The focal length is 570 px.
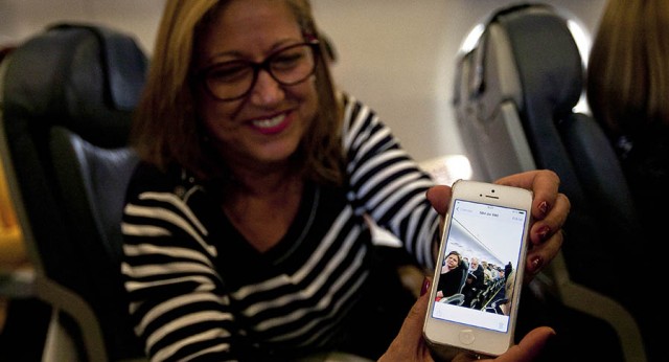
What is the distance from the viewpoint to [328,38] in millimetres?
1728

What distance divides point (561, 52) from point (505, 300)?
1.54ft

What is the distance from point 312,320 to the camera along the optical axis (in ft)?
3.00

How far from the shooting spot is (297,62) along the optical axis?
0.85m

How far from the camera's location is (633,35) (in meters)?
0.90

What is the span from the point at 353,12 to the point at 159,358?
1221 millimetres

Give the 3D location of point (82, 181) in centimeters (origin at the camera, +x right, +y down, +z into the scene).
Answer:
(-47, 0, 105)

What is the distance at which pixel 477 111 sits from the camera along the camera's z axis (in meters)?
1.05

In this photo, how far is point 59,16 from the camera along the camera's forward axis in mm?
1831

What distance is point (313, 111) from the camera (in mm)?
915

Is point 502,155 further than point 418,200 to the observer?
No

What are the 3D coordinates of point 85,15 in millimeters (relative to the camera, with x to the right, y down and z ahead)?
(-800, -532, 1815)

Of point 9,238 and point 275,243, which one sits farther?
point 9,238

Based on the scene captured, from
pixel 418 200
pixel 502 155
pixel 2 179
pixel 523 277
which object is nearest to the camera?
pixel 523 277

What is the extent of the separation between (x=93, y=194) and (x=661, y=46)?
1.00 m

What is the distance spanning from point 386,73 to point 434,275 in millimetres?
1300

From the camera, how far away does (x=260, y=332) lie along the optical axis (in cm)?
90

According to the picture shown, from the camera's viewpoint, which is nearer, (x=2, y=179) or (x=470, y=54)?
(x=470, y=54)

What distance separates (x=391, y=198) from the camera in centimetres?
97

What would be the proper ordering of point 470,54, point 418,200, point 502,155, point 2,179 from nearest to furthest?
point 502,155 → point 418,200 → point 470,54 → point 2,179

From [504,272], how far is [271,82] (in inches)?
18.1

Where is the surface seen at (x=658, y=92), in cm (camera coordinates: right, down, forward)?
(48, -13, 84)

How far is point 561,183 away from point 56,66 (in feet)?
3.09
